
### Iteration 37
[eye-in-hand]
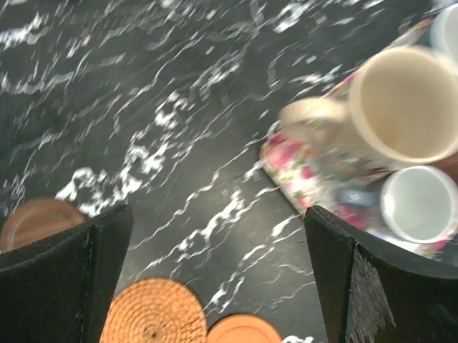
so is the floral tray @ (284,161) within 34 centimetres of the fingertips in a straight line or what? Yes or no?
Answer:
yes

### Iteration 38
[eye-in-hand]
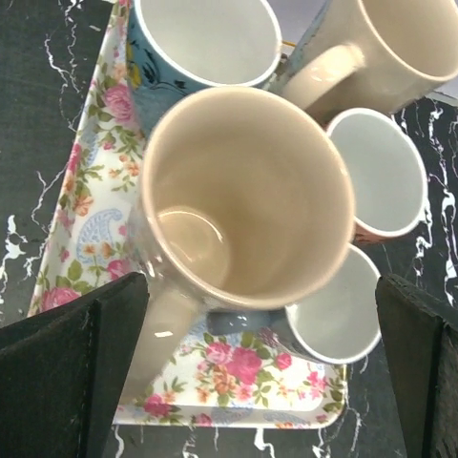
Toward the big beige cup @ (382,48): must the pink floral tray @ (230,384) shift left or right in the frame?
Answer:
right
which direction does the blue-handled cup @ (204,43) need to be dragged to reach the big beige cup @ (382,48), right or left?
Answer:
right
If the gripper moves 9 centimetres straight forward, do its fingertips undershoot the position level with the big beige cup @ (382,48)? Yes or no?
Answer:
yes
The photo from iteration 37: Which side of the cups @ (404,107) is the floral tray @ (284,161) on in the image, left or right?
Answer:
left
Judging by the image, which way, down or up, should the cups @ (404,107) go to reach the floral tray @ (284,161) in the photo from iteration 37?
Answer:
down
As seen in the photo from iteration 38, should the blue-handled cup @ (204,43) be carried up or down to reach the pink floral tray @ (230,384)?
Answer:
down
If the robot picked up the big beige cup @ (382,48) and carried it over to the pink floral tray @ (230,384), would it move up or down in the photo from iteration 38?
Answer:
down
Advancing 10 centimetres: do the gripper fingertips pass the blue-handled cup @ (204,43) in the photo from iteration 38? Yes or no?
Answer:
no
